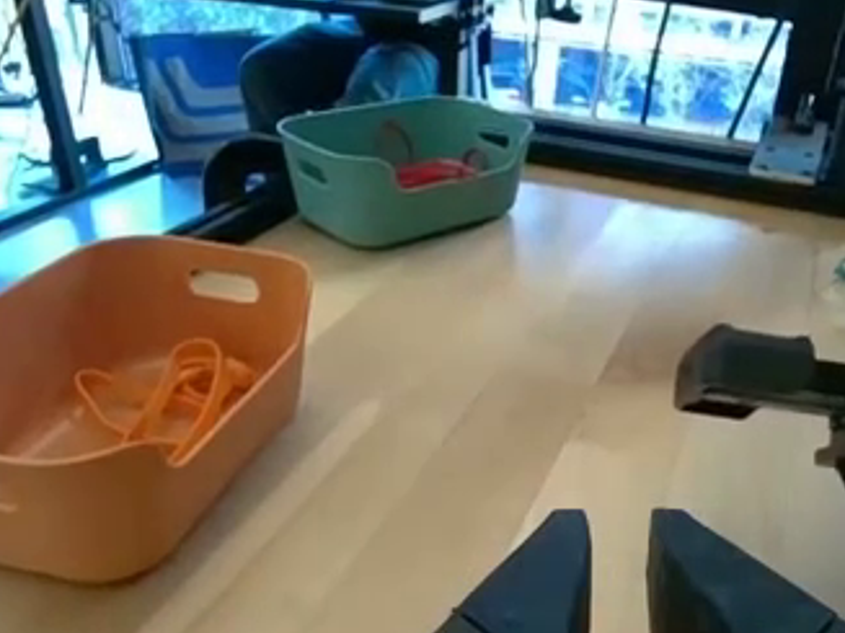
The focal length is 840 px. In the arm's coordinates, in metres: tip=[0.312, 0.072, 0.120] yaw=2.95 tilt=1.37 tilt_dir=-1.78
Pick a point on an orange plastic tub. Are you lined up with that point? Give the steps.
Orange plastic tub: pixel (40, 497)
Going straight down, the gripper lands: below the image
Offset right in the image ~ -0.145 m
Offset up in the image ~ 0.104 m
Image right, in the arm's axes = (cos(yaw), sin(yaw)) = (cos(2.95), sin(2.95)) = (-0.982, 0.190)
Image up, in the arm's axes = (-sin(yaw), cos(yaw)) = (-0.190, -0.982)
Move = offset right * image right + offset up * image up = -0.145 * (-0.982, 0.190) + 0.104 * (-0.190, -0.982) = (0.123, -0.130) m
Goal = tip + move = (0.312, 0.072) + (0.123, -0.130) = (0.435, -0.058) m
Distance to move = sqrt(0.123**2 + (-0.130)**2) = 0.179 m
Lined up (within 0.02 m)? 0.179 >= 0.02, so no
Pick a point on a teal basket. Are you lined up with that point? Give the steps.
Teal basket: pixel (350, 197)
Going straight down, the gripper lands: below the image
Offset right in the image ~ -0.111 m
Offset up in the image ~ 0.399 m
Image right, in the arm's axes = (cos(yaw), sin(yaw)) = (cos(2.95), sin(2.95)) = (-0.982, 0.190)
Image up, in the arm's axes = (-sin(yaw), cos(yaw)) = (-0.190, -0.982)
Move = offset right * image right + offset up * image up = -0.111 * (-0.982, 0.190) + 0.399 * (-0.190, -0.982) = (0.033, -0.413) m
Goal = tip + move = (0.312, 0.072) + (0.033, -0.413) = (0.345, -0.341) m
Distance to move = sqrt(0.033**2 + (-0.413)**2) = 0.414 m
Lined up (within 0.02 m)? 0.414 >= 0.02, so no
